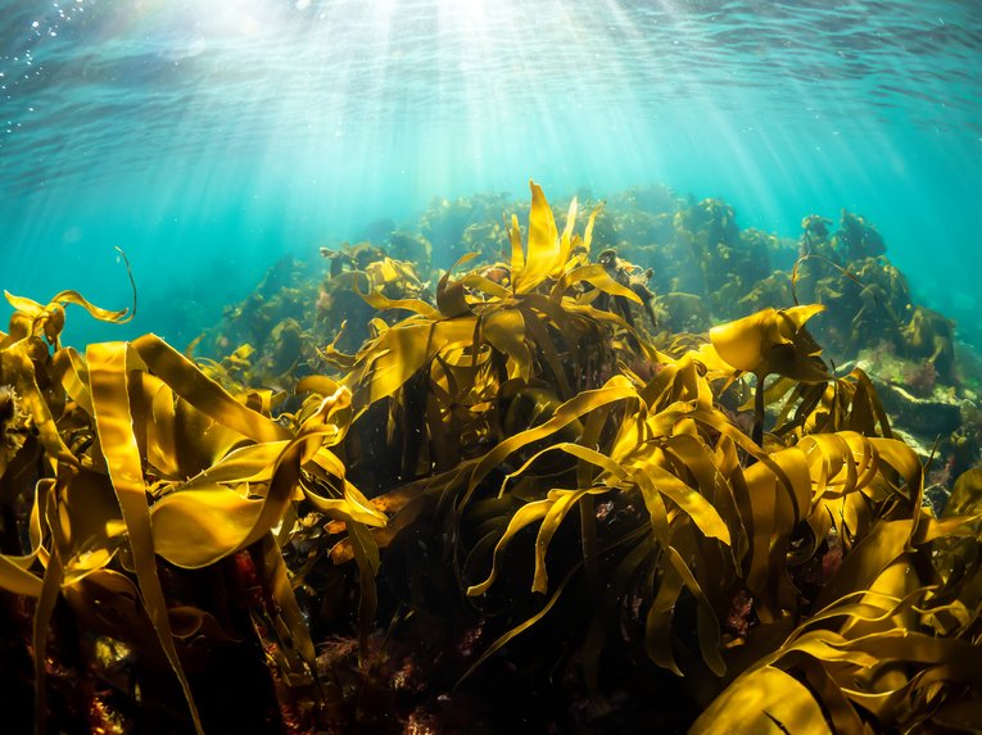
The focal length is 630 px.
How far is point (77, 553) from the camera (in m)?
1.096
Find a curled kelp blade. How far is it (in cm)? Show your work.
Position in the image: (772, 344)
Endpoints: (710, 337), (817, 349)
Apparent size = √((817 − 710)² + (349 − 337)²) = 108 px
Physical size ≈ 25.0 cm
Depth = focal length × physical size ÷ apparent size = 630 × 25.0 ÷ 108 = 145.8 cm
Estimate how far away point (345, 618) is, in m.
1.424
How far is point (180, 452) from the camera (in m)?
1.255
